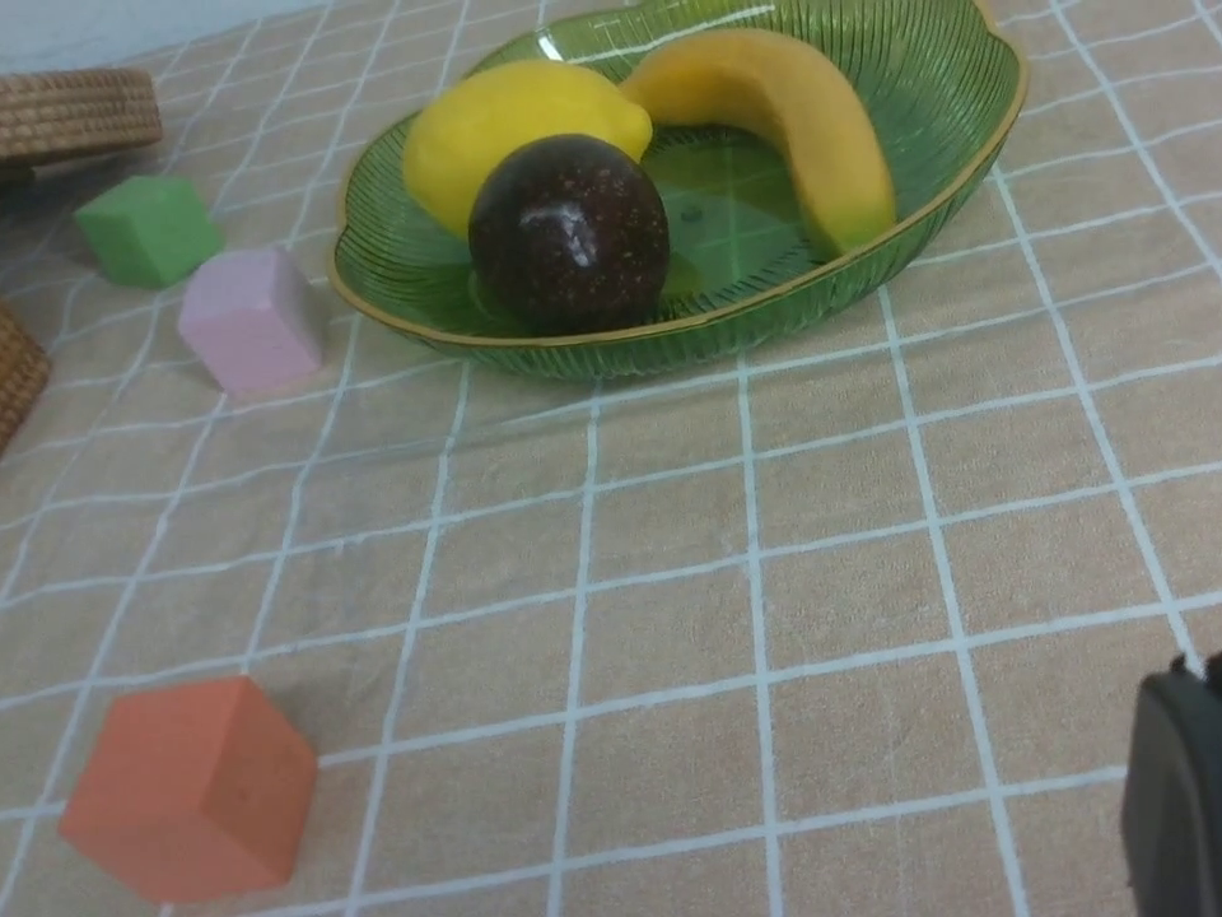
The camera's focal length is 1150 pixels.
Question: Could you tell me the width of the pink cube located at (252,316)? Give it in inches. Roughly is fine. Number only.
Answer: 2

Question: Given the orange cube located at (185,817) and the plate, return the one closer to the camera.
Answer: orange cube

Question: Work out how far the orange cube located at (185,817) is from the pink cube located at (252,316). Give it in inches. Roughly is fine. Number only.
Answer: 8

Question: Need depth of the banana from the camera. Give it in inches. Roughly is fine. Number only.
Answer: 17

